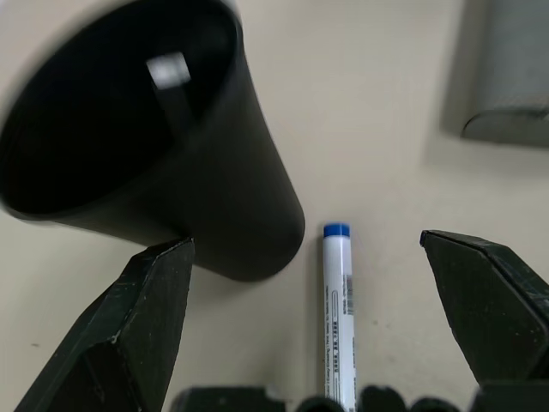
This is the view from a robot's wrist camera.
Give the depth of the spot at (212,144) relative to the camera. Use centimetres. It's about 8.4cm away.
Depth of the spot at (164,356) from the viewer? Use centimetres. Estimated at 7.3cm.
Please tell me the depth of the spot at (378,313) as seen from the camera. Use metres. Close to 0.152m.
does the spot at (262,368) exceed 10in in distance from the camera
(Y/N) N
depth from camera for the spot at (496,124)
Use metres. The depth is 0.162m.
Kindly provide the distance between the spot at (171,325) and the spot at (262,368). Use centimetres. Roughly 9.4cm in a straight line.
